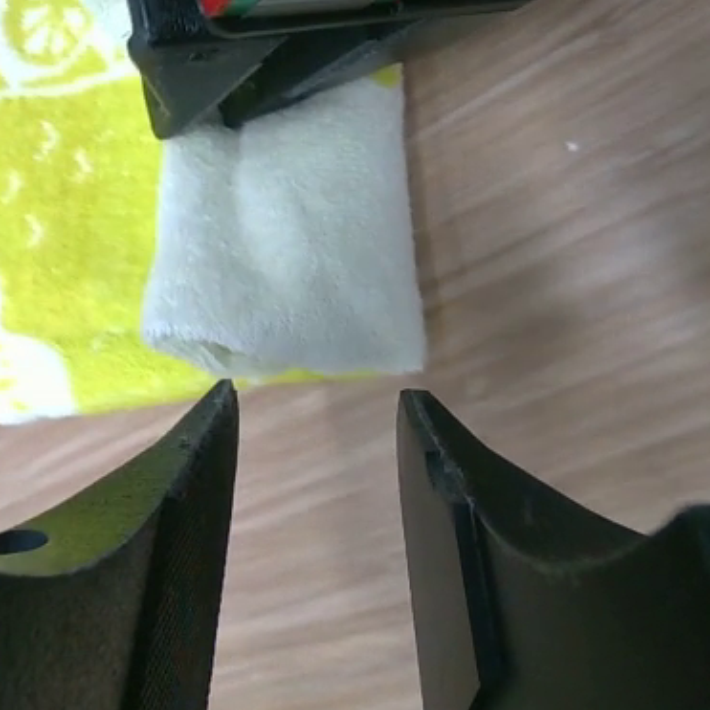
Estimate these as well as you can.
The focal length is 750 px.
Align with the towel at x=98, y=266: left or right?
That's left.
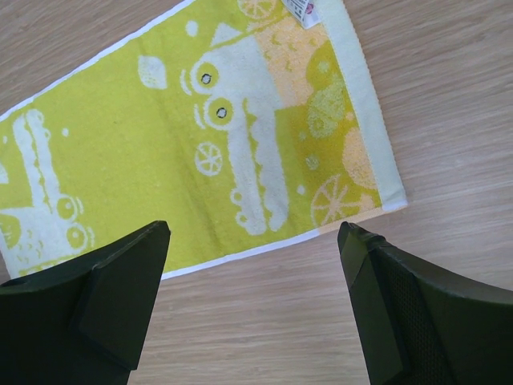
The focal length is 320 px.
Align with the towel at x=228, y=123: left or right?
That's left.
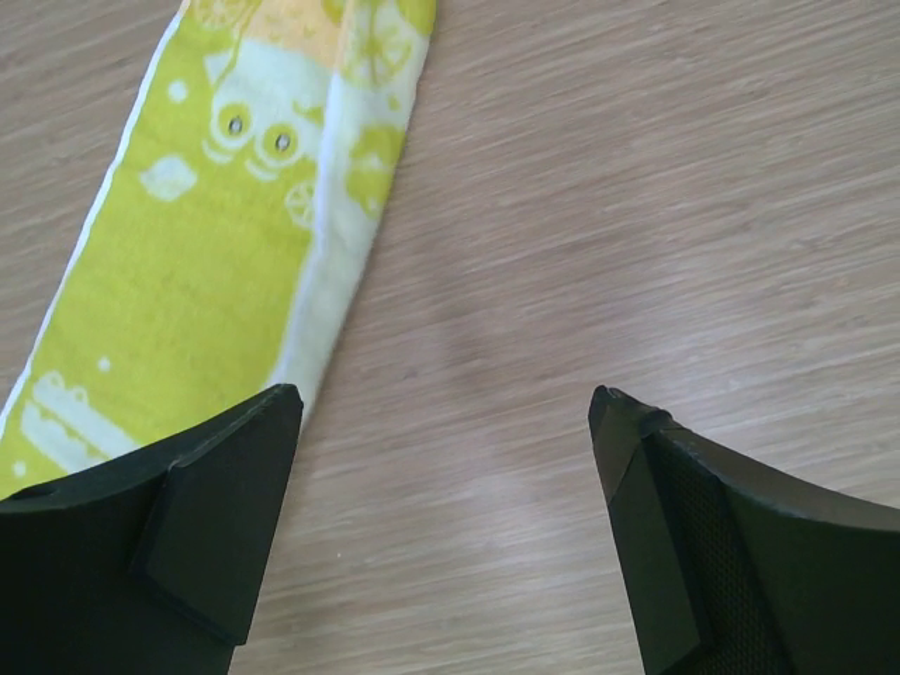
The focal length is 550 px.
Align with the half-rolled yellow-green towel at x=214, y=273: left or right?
That's left.
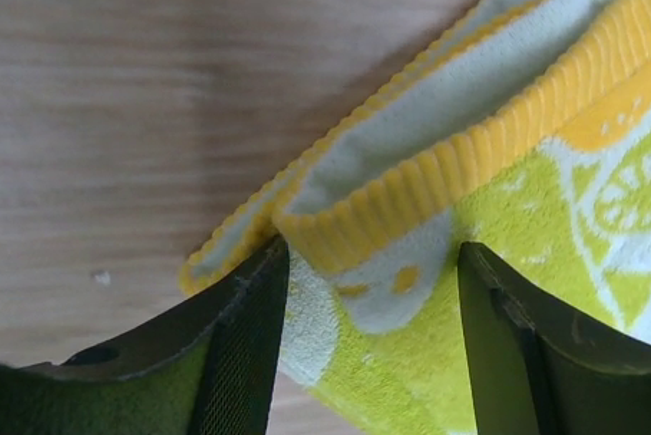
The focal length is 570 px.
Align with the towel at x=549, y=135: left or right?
That's right.
